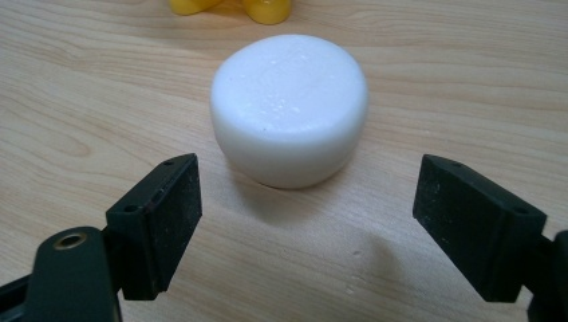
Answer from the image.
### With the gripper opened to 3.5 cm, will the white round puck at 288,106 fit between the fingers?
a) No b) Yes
a

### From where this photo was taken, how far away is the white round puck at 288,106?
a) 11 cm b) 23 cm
a

